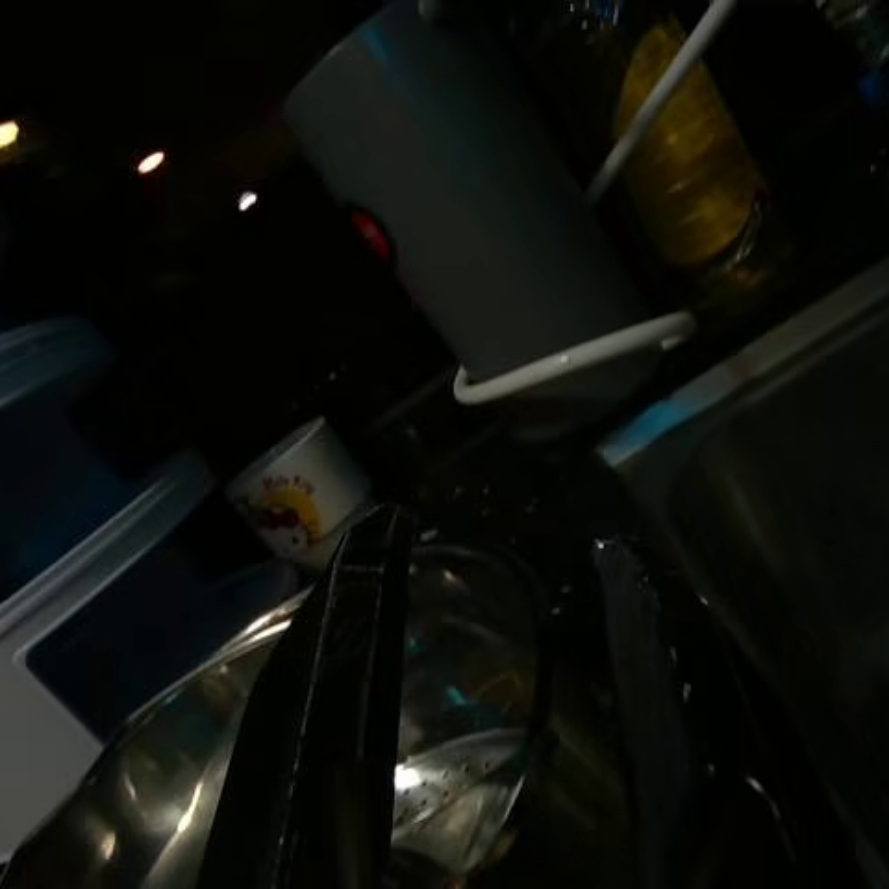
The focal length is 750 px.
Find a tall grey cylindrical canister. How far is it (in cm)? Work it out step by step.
Position in the image: (471, 195)
Edge pixels: (346, 39), (609, 406)
Apparent size = √((609 - 346)² + (406 - 39)²) = 452 px
Actual size ≈ 24.2 cm
Depth = focal length × actual size / apparent size = 750 × 24.2 / 452 = 40.2 cm
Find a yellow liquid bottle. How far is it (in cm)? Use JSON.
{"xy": [686, 156], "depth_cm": 47.0}
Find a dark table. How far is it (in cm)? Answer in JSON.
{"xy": [588, 475], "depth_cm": 43.0}
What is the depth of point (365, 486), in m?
0.522
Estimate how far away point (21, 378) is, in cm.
38.1
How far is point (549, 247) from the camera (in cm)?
41.9
